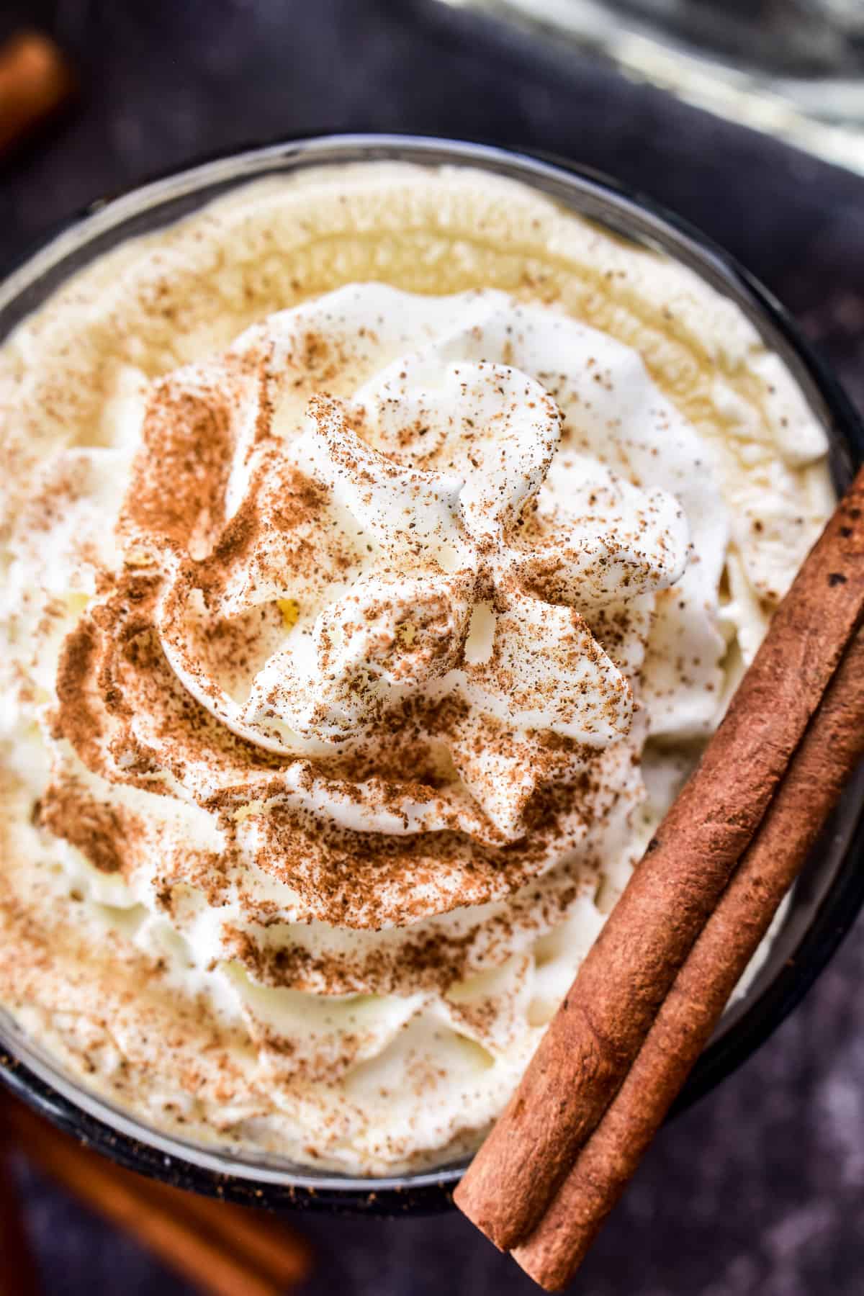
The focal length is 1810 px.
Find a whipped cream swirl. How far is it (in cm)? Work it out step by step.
Pixel: (369, 602)
Opposite edges: (225, 829), (561, 317)
Span in pixels = √((561 - 225)² + (829 - 317)²) = 612 px
Physical span ≈ 5.2 cm
Distance from the camera = focal length × physical span / span in pixels = 1810 × 5.2 / 612 = 15.4 cm
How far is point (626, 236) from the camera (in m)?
0.175
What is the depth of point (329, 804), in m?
0.152
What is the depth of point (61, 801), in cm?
16.0
